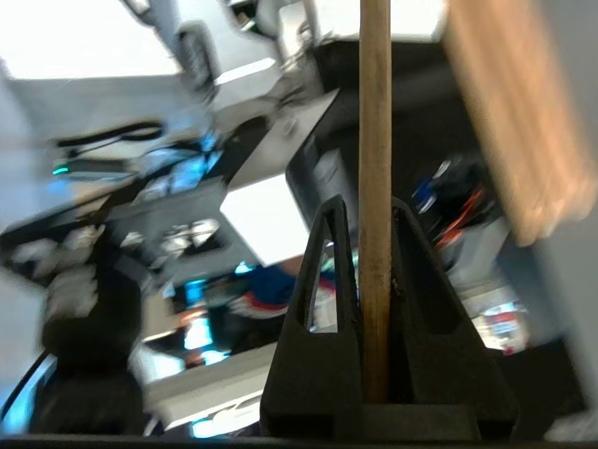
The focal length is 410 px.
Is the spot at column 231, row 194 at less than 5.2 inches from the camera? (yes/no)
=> No
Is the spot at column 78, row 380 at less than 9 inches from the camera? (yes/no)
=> No
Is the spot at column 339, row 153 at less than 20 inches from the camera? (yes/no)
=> Yes
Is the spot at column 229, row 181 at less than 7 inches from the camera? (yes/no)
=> No
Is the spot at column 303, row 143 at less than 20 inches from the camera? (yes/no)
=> Yes
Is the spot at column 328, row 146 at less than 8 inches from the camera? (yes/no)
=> No
